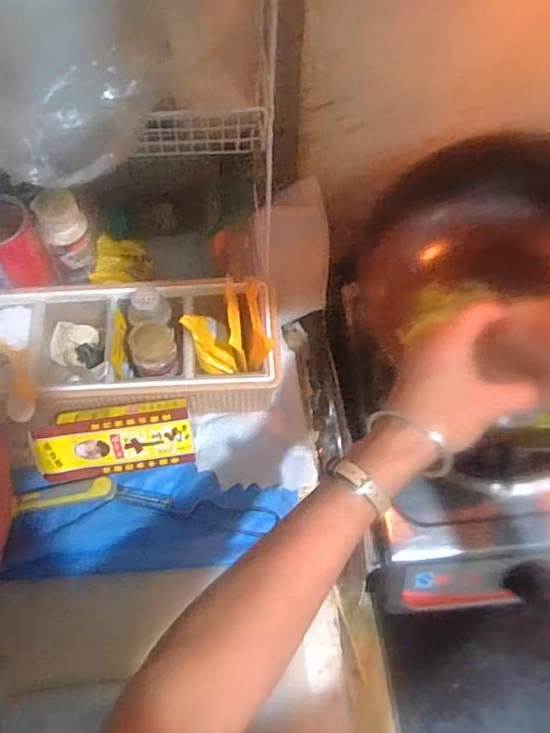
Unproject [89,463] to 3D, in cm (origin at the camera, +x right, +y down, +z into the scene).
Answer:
(-17.6, 9.2, 52.9)

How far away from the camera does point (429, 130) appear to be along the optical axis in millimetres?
661

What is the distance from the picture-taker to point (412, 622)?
0.64 m

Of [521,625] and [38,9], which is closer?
[38,9]

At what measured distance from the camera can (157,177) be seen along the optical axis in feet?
2.08

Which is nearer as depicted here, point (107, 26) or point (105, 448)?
point (107, 26)

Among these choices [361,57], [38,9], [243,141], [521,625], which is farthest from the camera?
[521,625]

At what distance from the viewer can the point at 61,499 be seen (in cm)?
52.9

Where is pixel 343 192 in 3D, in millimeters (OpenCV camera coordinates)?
(77, -199, 705)

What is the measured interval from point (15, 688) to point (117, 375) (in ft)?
0.95

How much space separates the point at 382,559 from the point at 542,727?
0.25 metres

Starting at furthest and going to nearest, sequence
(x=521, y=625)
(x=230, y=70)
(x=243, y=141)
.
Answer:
(x=521, y=625) > (x=243, y=141) > (x=230, y=70)

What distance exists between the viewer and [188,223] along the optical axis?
676mm

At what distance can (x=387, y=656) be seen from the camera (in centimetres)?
61.3

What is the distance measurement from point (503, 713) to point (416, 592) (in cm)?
17.0

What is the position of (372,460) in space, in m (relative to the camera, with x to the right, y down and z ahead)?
(0.061, 0.060, 0.370)

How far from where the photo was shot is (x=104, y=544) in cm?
51.1

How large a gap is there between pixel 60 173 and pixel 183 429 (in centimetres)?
23.7

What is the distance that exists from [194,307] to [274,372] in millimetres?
110

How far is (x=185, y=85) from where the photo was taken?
18.07 inches

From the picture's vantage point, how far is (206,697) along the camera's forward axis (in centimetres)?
28.4

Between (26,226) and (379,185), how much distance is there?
1.283 ft

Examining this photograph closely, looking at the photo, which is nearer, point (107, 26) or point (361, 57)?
point (107, 26)
